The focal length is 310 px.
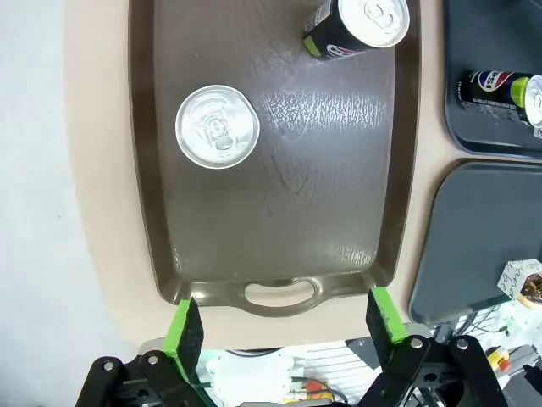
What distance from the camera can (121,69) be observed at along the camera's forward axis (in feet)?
0.856

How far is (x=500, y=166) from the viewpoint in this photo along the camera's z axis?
1.141ft

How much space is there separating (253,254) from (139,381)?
266 millimetres

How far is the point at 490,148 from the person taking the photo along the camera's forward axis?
33.2 cm

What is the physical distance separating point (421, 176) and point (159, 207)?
0.996ft

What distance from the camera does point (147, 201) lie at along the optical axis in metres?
0.296

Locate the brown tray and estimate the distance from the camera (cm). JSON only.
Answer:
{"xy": [279, 213], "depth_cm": 33.5}

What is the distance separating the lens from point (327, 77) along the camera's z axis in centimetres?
28.5

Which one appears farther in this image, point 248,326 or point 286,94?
point 248,326

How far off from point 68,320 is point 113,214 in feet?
0.942

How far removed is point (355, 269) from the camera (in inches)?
14.73

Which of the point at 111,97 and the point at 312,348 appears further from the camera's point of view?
the point at 312,348

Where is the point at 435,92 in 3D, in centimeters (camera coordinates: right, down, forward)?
(19.0, -13.3, 30.3)

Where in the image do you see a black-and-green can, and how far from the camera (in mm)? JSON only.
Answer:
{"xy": [360, 25], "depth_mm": 164}

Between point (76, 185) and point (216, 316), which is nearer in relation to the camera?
point (76, 185)

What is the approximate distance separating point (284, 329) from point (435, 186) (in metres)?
0.276

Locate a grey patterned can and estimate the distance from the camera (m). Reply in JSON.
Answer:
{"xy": [218, 126], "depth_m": 0.181}

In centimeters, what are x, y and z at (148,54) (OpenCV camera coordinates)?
(-11.8, -14.7, 25.4)

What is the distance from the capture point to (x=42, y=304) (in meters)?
0.423

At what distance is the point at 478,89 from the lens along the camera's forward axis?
0.260 metres
